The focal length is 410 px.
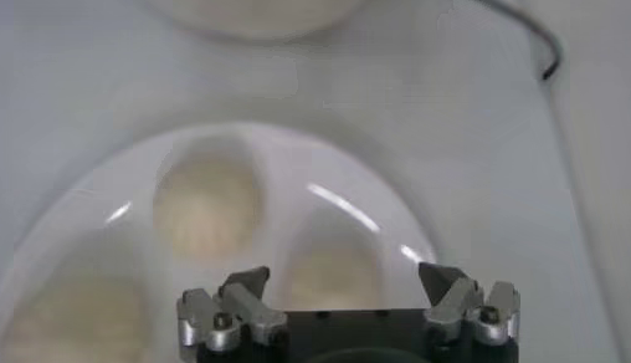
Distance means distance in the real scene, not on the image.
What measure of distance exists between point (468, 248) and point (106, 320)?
28.8cm

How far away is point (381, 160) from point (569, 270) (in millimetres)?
201

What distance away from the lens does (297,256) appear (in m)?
0.330

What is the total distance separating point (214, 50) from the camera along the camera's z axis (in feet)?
1.305

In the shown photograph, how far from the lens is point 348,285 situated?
32.6 cm

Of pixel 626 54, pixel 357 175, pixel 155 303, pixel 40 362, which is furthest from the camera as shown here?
pixel 626 54

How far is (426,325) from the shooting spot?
0.149 metres

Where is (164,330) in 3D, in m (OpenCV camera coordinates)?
(-0.108, 0.107, 0.297)

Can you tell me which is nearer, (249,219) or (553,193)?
(249,219)

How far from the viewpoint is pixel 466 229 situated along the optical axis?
36.5 cm

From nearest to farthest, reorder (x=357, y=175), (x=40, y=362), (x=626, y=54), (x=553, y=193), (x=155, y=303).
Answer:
(x=40, y=362) → (x=155, y=303) → (x=357, y=175) → (x=553, y=193) → (x=626, y=54)

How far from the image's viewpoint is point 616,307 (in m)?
0.355

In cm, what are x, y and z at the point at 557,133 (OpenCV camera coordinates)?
(25.6, -5.1, 42.1)

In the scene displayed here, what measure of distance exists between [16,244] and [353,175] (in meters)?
0.260

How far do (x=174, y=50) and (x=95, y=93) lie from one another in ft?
0.264

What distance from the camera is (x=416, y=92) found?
1.359ft

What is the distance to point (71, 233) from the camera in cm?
29.8

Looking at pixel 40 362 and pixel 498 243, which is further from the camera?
pixel 498 243

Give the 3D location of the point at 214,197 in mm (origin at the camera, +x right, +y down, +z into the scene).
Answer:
(-81, 12, 331)

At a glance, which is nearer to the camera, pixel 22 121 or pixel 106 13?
pixel 22 121

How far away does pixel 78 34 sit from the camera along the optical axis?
0.382 metres

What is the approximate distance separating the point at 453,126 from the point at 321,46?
157 millimetres

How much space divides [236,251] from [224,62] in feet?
0.602
